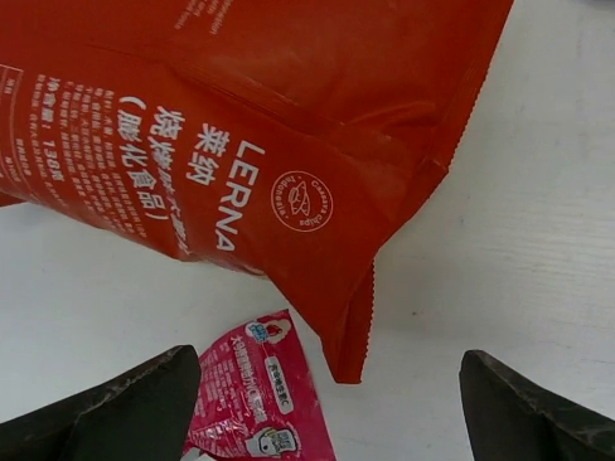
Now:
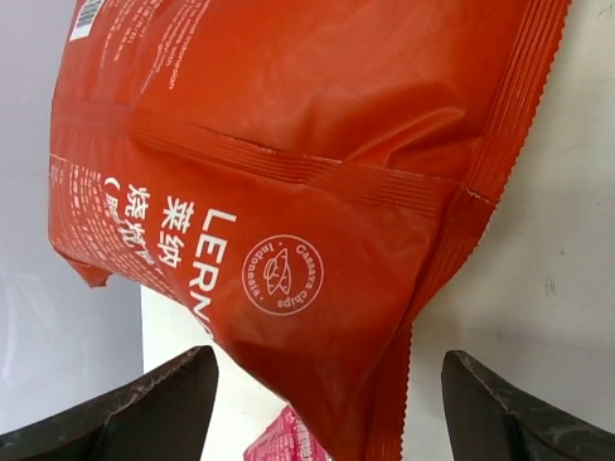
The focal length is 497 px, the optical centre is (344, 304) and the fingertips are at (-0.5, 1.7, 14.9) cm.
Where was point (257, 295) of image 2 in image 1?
[283, 214]
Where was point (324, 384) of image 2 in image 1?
[330, 284]
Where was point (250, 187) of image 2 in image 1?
[276, 130]
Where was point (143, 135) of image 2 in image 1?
[179, 66]
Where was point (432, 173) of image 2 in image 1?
[410, 144]
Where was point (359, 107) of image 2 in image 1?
[365, 88]
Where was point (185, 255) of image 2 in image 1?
[220, 175]
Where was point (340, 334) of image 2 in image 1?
[345, 250]
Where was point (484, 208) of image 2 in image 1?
[440, 172]
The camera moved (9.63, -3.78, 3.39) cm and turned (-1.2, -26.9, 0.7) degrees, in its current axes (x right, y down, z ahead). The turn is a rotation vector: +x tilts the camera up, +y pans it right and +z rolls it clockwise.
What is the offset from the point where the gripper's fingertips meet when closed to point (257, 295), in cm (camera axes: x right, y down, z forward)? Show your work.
Same point in image 1: (283, 214)
Lens distortion: small
With the camera's turn undone = (283, 214) rotated by (1.2, 26.9, -0.7) degrees = (523, 197)
Shift in x = 523 - 257 = 266 px
Pixels from centre = 523 - 344 = 179 px
Depth = (focal length * move right - pixels from centre * move ahead) / shift = (497 * 9.63 - 179 * 3.39) / 266 = (4786.11 - 606.81) / 266 = 4179.3 / 266 = 15.7 cm
Right of the camera = (x - centre x) * depth / focal length = (257 - 344) * 15.7 / 497 = -2.7 cm
Down from the camera = (y - centre y) * depth / focal length = (295 - 304) * 15.7 / 497 = -0.3 cm
From the fingertips = (right, down, depth) - fingertips = (-2.7, -0.3, 15.7) - (-0.5, 1.7, 14.9) = (-2.2, -2.0, 0.8) cm
Would closing now pinch that exact spot? no
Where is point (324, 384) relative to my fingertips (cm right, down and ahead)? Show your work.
Same point in image 1: (330, 284)
Lens distortion: small
With the camera's turn undone = (330, 284) rotated by (1.2, 26.9, -0.7) degrees = (579, 269)
Shift in x = 579 - 324 = 255 px
Pixels from centre = 579 - 344 = 235 px
Depth = (focal length * move right - pixels from centre * move ahead) / shift = (497 * 9.63 - 235 * 3.39) / 255 = (4786.11 - 796.65) / 255 = 3989.46 / 255 = 15.6 cm
Right of the camera = (x - centre x) * depth / focal length = (324 - 344) * 15.6 / 497 = -0.6 cm
Down from the camera = (y - centre y) * depth / focal length = (384 - 304) * 15.6 / 497 = 2.5 cm
From the fingertips = (right, down, depth) - fingertips = (-0.6, 2.5, 15.6) - (-0.5, 1.7, 14.9) = (-0.1, 0.8, 0.7) cm
Would closing now pinch that exact spot? maybe
